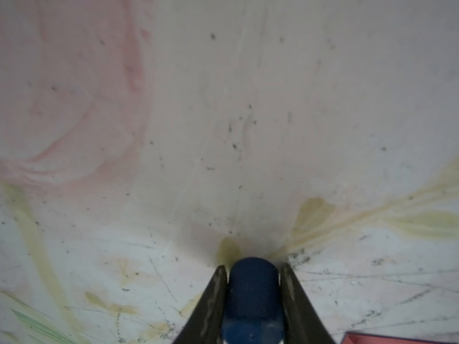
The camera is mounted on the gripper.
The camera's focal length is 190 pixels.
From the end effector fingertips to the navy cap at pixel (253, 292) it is 1.6 centimeters.
